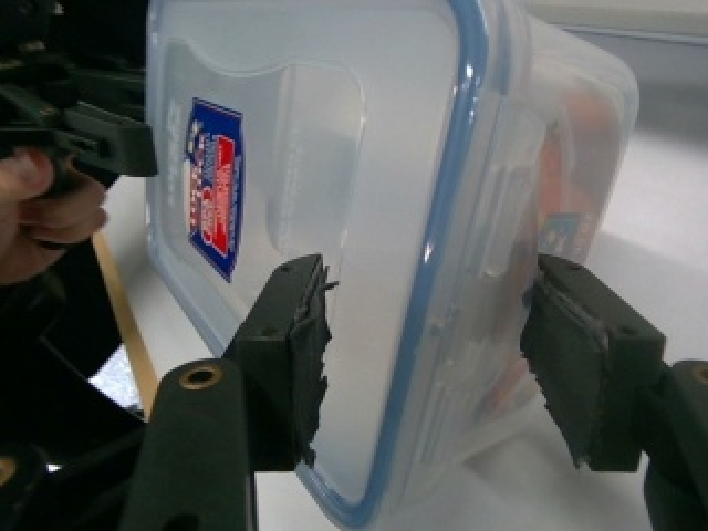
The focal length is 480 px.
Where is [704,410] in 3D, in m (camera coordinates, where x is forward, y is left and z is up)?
(0.058, -0.044, -0.018)

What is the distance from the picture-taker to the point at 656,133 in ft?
0.546

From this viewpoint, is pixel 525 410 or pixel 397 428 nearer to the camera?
pixel 397 428

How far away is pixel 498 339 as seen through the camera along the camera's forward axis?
0.327ft

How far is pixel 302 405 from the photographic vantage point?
0.077m

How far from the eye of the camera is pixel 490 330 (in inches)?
3.77

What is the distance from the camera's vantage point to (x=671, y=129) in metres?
0.164

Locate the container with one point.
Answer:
(359, 167)

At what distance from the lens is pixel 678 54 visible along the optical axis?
0.175 m

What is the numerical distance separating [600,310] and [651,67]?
0.154 meters

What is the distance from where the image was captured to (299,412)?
2.97 inches

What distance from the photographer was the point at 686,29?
169 mm

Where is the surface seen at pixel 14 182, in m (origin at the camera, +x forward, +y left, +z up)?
(0.230, 0.157, 0.038)

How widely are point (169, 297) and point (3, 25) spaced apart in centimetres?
15.9

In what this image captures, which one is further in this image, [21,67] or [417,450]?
[21,67]

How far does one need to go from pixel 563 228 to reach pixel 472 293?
0.124 feet

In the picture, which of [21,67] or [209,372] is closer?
[209,372]
